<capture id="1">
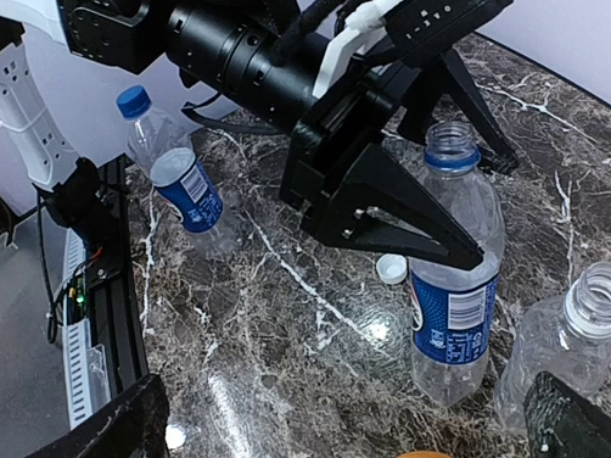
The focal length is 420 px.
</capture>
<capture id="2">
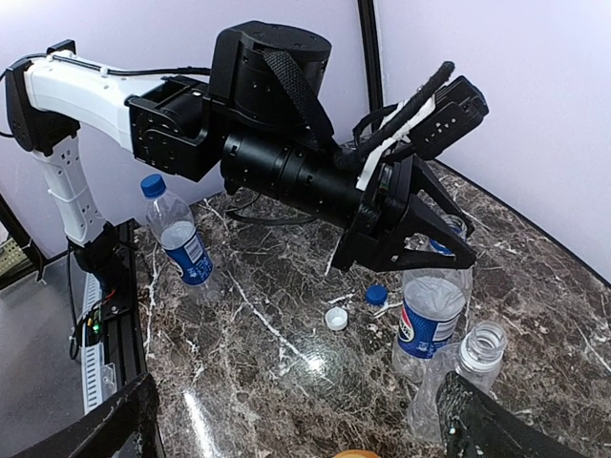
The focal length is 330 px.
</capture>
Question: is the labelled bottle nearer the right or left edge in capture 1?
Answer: right

